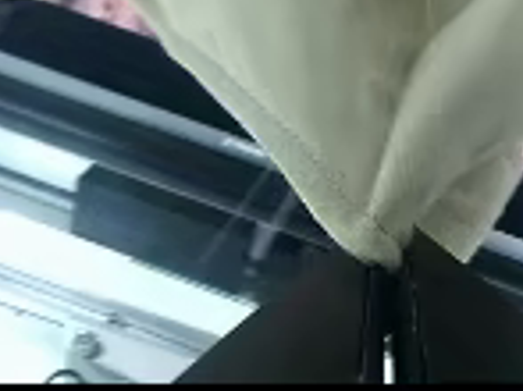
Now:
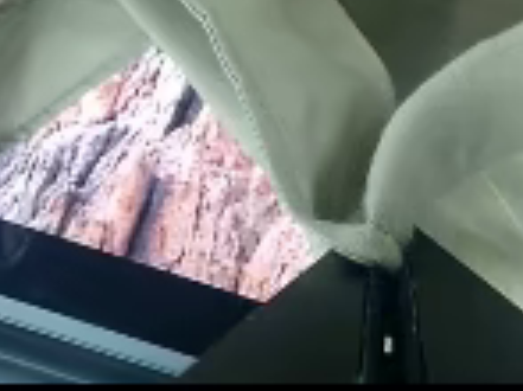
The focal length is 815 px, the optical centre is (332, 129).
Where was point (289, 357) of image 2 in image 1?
on the gripper
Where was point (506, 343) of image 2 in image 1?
on the gripper
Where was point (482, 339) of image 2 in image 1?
on the gripper
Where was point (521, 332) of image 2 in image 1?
on the gripper
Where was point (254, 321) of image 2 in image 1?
on the gripper
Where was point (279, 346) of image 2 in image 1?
on the gripper
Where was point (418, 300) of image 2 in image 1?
on the gripper
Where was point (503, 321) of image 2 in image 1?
on the gripper
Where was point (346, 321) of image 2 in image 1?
on the gripper
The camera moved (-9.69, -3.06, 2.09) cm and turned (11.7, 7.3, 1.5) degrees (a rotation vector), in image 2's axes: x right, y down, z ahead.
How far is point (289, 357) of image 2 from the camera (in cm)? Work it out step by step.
In image 1: it moves with the camera, so can't triangulate
Depth by eye ~ 10.5 cm
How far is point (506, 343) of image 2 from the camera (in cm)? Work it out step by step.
In image 1: it moves with the camera, so can't triangulate
Depth by eye ~ 11.0 cm
